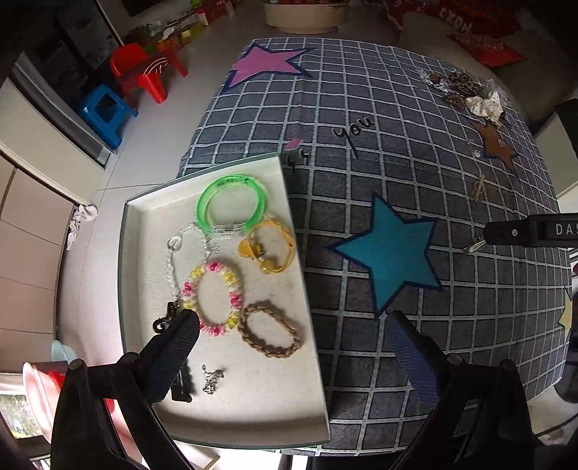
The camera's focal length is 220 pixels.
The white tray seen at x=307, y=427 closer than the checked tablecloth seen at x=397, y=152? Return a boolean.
true
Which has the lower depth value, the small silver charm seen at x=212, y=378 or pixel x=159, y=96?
The small silver charm seen at x=212, y=378 is closest.
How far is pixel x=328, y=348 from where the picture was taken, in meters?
It's roughly 0.19 m from the lens.
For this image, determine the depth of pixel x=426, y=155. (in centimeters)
I'd estimate 24 cm.
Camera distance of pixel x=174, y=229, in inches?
9 in.
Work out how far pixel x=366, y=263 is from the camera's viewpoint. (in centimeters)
Roughly 21 cm from the viewpoint.
